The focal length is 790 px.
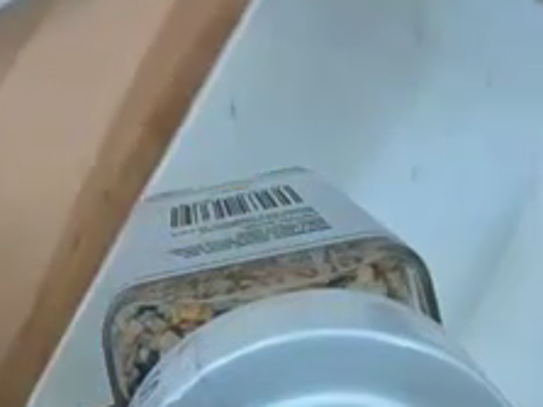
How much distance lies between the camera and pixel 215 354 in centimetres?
7.3

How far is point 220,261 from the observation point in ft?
0.34

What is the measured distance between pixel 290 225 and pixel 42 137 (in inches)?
6.05

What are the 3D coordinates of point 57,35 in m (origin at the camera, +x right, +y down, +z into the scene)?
(-0.068, -0.052, 0.253)

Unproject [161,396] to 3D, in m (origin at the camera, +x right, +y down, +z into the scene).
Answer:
(-0.011, 0.018, 0.074)

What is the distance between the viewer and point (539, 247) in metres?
0.28

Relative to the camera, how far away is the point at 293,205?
0.418 ft

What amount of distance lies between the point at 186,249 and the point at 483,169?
202 millimetres

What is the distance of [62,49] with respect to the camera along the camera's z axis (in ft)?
0.83

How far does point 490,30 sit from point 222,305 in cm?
20.3

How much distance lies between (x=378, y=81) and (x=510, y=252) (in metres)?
0.08

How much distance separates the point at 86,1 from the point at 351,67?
9.2cm

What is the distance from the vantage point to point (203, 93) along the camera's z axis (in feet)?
0.86

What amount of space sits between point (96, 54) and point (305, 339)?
0.20 m

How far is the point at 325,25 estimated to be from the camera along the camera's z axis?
0.28 m

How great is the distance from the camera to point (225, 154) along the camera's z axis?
263 millimetres

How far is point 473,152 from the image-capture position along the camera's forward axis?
293mm

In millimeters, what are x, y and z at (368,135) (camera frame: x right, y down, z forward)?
(33, -23, 281)
